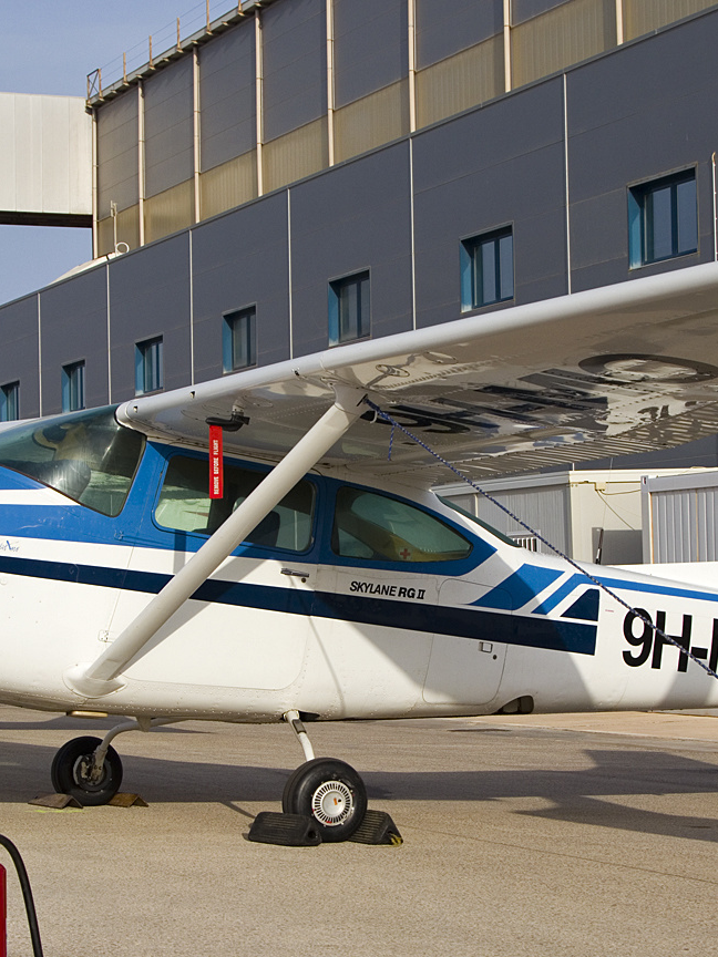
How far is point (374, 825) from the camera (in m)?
8.648
